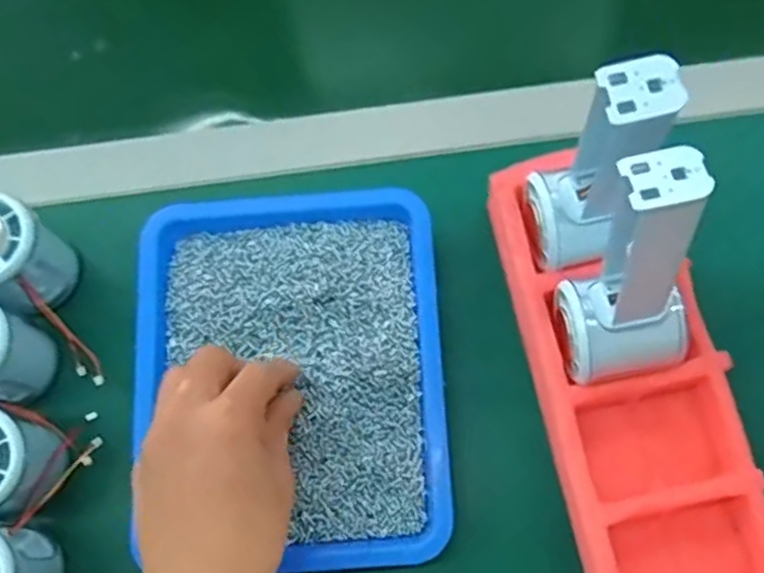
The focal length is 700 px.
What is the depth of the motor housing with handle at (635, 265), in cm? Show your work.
Edges: (648, 152), (612, 378)
Real size ~ 10.7 cm
Apparent size = sqrt((648 - 612)**2 + (378 - 152)**2) = 229 px
Depth = focal length * real size / apparent size = 700 * 10.7 / 229 = 32.7 cm
